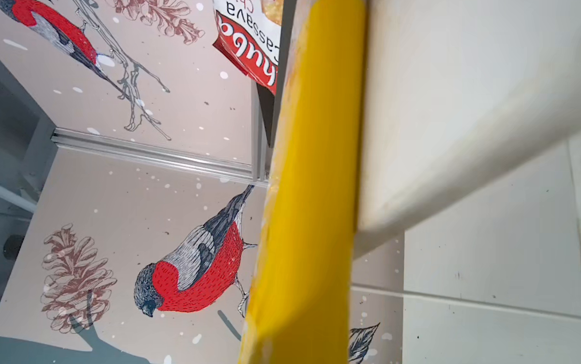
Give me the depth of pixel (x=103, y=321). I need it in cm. about 75.9 cm
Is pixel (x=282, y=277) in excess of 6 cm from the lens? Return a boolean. true
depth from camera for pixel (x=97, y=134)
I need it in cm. about 88.0 cm
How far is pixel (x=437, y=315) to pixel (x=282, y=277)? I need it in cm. about 65.9 cm
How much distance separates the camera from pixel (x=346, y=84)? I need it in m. about 0.094 m
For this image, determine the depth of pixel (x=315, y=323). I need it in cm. about 7.6 cm
